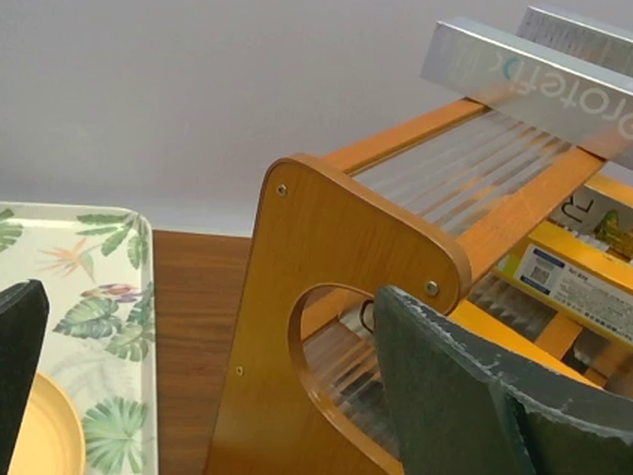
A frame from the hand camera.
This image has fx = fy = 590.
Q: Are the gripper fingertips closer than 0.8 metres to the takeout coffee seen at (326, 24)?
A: I can't find the takeout coffee in this picture.
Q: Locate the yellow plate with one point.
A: (44, 469)
